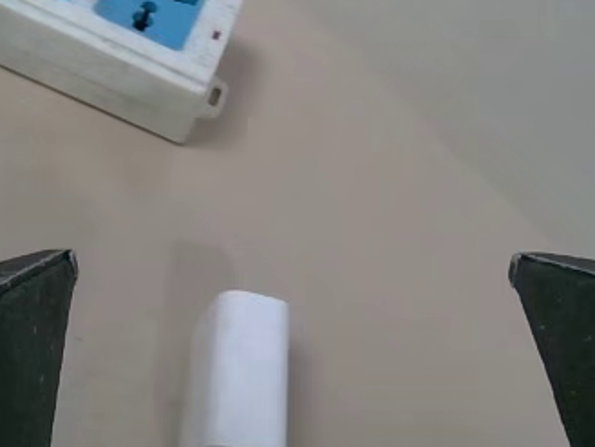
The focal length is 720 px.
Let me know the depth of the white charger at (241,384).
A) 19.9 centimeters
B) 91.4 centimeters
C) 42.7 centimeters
A)
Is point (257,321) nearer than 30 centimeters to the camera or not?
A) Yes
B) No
A)
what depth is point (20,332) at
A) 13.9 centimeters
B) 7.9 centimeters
B)
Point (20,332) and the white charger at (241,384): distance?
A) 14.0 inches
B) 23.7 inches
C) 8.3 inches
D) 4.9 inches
D)
